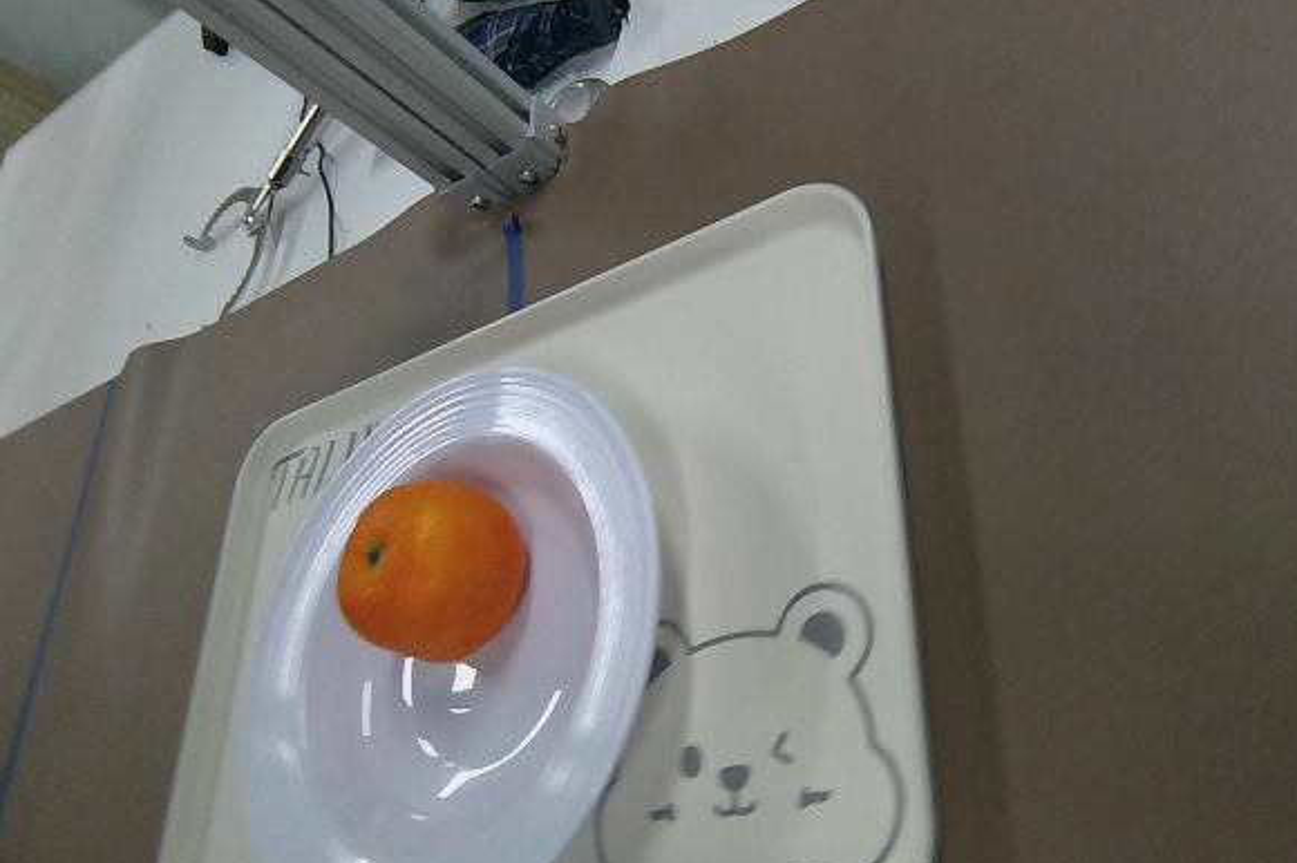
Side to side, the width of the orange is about 0.070 m.
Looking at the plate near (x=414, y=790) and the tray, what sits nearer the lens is the tray.
